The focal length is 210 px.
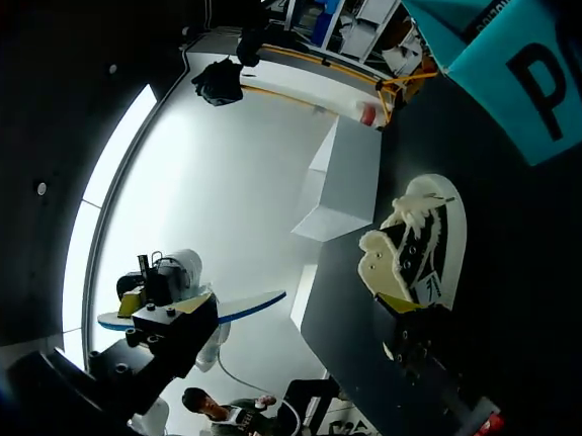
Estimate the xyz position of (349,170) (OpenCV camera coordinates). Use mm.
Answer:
(144, -118, 505)

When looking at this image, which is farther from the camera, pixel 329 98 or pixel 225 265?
pixel 329 98

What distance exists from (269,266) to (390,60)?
8.103ft

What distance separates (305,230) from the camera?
2.372 ft

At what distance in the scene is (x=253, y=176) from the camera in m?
1.78

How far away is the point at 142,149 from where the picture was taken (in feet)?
5.55

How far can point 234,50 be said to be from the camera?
5.651 ft

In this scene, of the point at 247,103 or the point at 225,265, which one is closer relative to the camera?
the point at 225,265

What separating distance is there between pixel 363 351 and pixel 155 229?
71.60 inches

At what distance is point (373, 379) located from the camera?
259 millimetres

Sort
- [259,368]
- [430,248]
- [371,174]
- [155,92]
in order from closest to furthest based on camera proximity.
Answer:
[430,248] < [371,174] < [259,368] < [155,92]

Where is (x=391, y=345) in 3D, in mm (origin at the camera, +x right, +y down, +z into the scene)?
(46, 59, 78)

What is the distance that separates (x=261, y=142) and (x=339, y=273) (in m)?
1.57

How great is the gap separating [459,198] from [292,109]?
2.04 meters

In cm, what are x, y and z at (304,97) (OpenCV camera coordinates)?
(14.2, -138.5, 216.8)

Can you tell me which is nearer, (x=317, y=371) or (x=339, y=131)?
(x=339, y=131)

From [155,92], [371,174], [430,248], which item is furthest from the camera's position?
[155,92]

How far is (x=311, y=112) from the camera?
195.5cm

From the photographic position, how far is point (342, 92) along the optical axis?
1951mm

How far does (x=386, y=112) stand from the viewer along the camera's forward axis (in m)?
1.76

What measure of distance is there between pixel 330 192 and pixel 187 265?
356 mm

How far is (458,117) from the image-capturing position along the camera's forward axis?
0.24m

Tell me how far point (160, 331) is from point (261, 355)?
1848 millimetres
